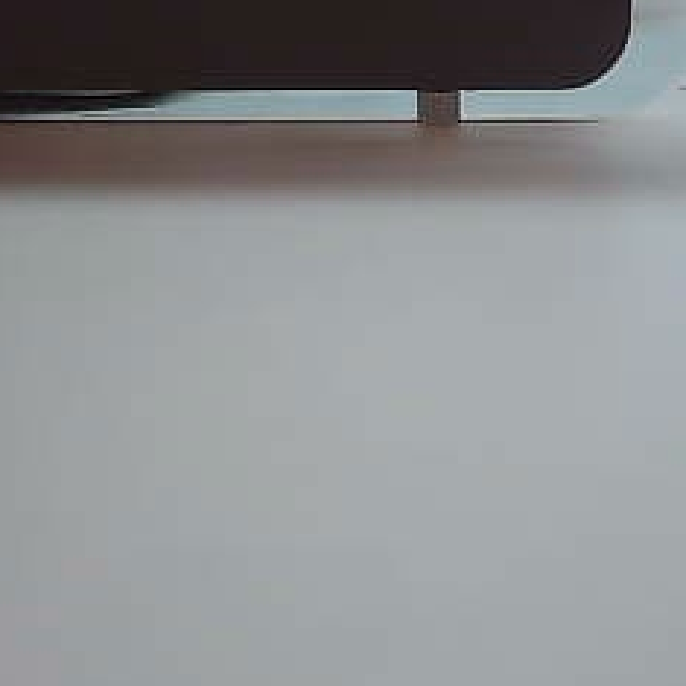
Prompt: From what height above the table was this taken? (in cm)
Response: It's 24.1 centimetres up.

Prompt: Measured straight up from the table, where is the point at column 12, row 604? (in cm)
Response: Its height is 0.0 centimetres.

